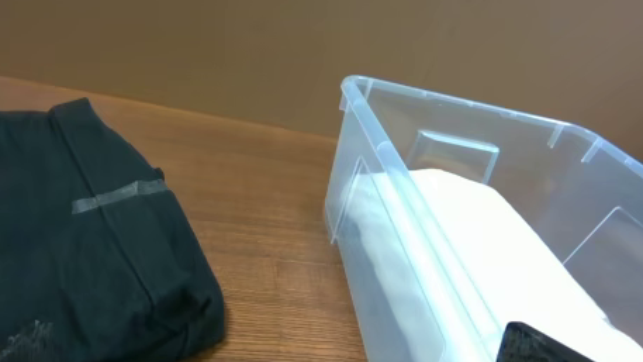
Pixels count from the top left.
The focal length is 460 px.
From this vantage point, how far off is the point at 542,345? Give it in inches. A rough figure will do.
About 3in
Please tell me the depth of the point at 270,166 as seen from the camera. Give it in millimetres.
About 524mm
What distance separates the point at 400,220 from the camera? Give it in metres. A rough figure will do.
About 0.26m
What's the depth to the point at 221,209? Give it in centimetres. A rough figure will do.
About 43cm
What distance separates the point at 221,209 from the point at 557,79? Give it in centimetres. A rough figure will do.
About 50cm
